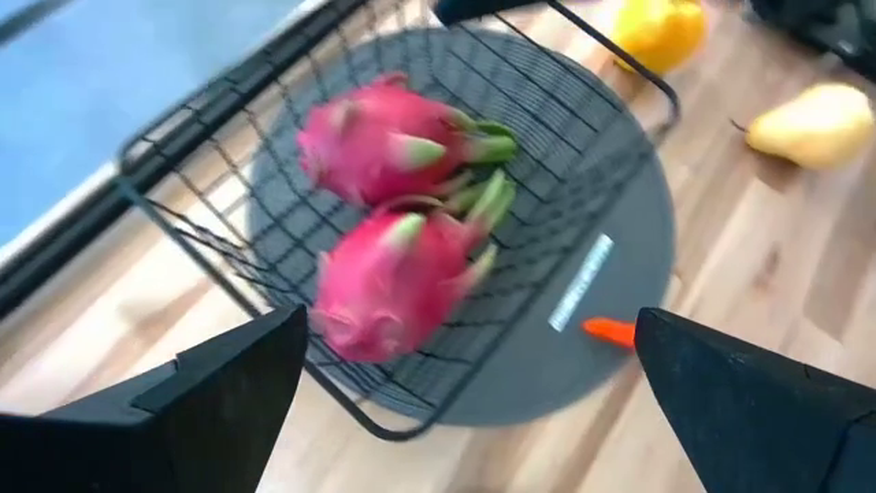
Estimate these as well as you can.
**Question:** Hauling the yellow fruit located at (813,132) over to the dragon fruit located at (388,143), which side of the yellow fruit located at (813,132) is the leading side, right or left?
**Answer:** left

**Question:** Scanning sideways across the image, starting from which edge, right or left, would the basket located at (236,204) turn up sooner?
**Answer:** left

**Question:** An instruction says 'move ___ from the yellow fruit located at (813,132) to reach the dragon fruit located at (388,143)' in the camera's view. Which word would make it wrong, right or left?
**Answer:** right

